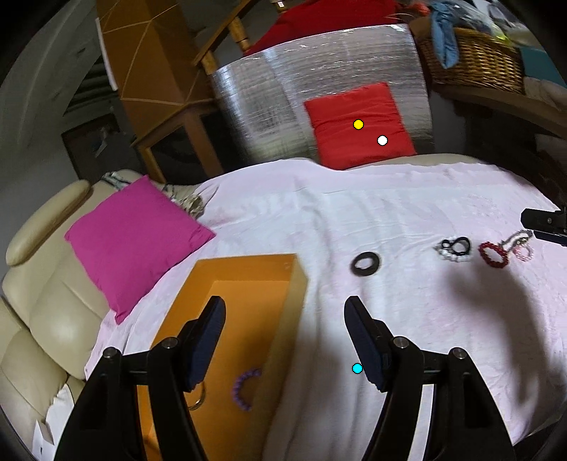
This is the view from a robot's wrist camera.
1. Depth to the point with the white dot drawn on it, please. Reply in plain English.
From the lens, the point with the white dot drawn on it is about 71.4 cm away.
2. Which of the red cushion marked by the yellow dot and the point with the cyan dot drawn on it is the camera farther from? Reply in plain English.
Of the red cushion marked by the yellow dot and the point with the cyan dot drawn on it, the camera is farther from the red cushion marked by the yellow dot.
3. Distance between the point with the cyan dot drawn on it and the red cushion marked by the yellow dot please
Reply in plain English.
The estimated distance from the red cushion marked by the yellow dot to the point with the cyan dot drawn on it is 84.9 cm.
